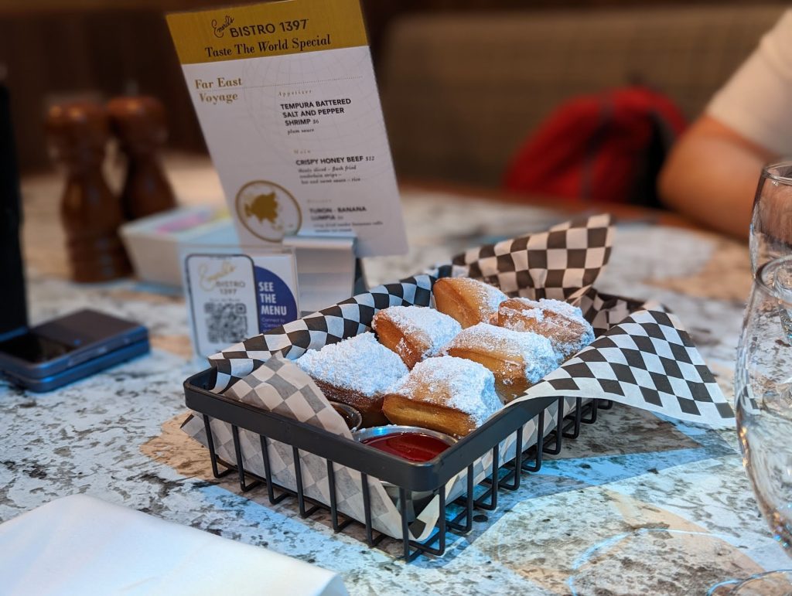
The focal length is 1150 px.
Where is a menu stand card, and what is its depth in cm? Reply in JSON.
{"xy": [237, 294], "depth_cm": 78.1}
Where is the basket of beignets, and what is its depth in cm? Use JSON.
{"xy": [450, 373], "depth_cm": 62.4}
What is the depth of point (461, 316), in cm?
72.4
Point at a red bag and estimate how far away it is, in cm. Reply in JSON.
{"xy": [599, 149], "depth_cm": 157.8}
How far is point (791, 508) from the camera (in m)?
0.510
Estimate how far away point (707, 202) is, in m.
1.122
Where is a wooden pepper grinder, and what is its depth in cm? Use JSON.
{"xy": [87, 192], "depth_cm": 99.5}
